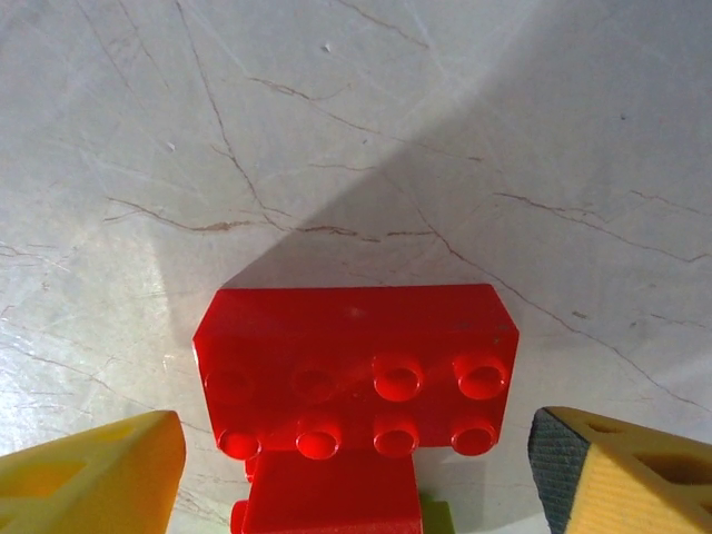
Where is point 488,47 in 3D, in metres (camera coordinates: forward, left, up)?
(0.079, -0.025, 0.040)

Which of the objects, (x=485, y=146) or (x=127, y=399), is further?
(x=127, y=399)

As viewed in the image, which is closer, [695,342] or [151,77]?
[151,77]

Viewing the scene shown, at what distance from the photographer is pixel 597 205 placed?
9.2 centimetres

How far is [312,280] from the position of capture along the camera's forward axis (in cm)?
10.0

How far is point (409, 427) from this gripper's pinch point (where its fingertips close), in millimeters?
11

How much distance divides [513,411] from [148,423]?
0.091 m

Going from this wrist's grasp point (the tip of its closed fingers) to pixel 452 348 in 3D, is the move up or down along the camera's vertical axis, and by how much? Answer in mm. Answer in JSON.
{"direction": "up", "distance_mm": 19}

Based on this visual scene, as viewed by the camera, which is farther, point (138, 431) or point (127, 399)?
point (127, 399)

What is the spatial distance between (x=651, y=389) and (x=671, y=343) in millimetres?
15

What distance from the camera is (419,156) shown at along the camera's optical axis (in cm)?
8.8

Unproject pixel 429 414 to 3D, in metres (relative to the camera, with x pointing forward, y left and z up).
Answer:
(0.091, -0.017, -0.030)

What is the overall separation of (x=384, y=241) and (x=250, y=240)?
0.029 metres

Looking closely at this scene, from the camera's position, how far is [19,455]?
0.231ft

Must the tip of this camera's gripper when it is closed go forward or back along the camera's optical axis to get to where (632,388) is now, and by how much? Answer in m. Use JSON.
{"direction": "forward", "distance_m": 0.023}

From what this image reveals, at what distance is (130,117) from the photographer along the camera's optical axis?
0.274ft

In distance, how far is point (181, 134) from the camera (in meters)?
0.085

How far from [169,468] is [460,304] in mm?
68

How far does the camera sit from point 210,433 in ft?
0.400

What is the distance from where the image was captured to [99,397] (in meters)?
0.116

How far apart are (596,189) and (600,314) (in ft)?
0.106

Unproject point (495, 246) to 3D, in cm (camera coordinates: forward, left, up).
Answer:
(9.7, -3.2, 0.5)

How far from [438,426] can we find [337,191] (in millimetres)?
54

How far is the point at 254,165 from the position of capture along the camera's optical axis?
88 millimetres

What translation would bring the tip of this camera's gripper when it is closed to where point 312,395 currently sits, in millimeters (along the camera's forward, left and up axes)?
(-4, 9, 9)
